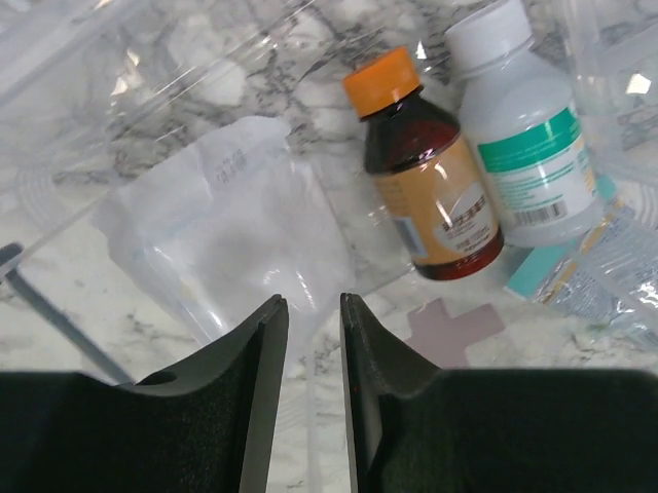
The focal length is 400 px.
**Question:** What would you say the width of the brown bottle at (422, 164) is?
(A) 22 millimetres
(B) 7 millimetres
(C) 40 millimetres
(D) 12 millimetres
**Answer:** (C)

**Question:** What size is the brown bottle at (422, 164) along its longest edge?
(A) 58 millimetres
(B) 169 millimetres
(C) 288 millimetres
(D) 99 millimetres
**Answer:** (D)

**Question:** Quick one: depth of the brown bottle at (422, 164)?
(A) 78 millimetres
(B) 159 millimetres
**Answer:** (B)

**Question:** distance from camera to the white bottle at (517, 113)?
(A) 98 millimetres
(B) 154 millimetres
(C) 62 millimetres
**Answer:** (B)

